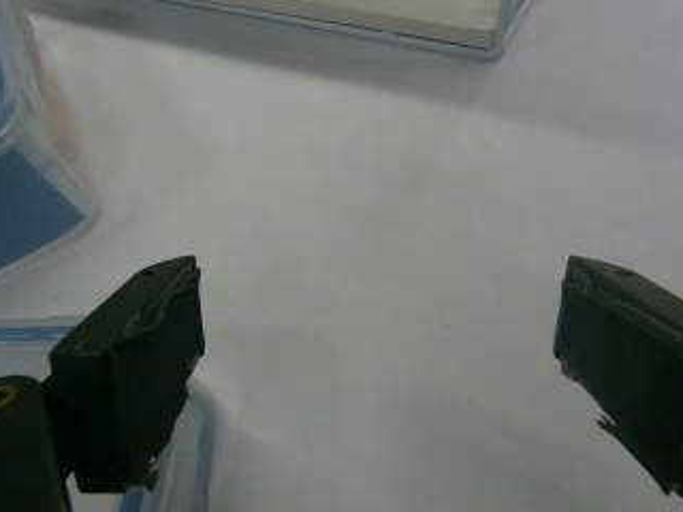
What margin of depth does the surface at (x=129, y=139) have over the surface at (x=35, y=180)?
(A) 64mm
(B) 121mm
(A) 64mm
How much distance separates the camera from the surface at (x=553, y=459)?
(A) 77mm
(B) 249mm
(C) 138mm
(C) 138mm
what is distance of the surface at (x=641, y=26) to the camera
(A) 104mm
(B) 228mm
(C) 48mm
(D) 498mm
(B) 228mm
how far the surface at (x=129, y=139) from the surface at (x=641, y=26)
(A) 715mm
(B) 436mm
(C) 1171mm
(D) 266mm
(D) 266mm
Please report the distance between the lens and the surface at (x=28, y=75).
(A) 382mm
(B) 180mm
(B) 180mm
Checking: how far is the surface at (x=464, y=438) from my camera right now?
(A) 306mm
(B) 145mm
(B) 145mm
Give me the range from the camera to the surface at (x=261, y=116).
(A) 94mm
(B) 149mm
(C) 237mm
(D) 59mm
(C) 237mm
